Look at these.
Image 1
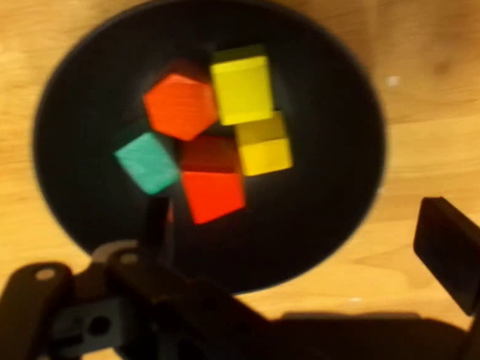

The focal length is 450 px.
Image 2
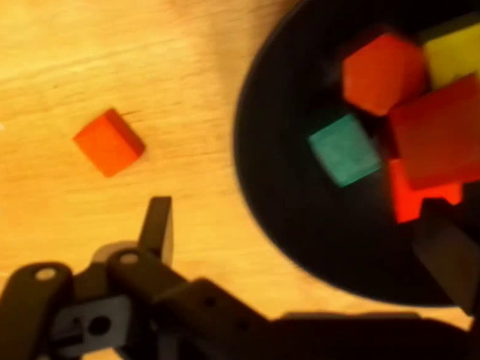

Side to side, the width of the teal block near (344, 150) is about one inch.
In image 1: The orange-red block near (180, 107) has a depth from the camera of ten inches.
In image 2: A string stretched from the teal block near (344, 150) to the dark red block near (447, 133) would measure two inches.
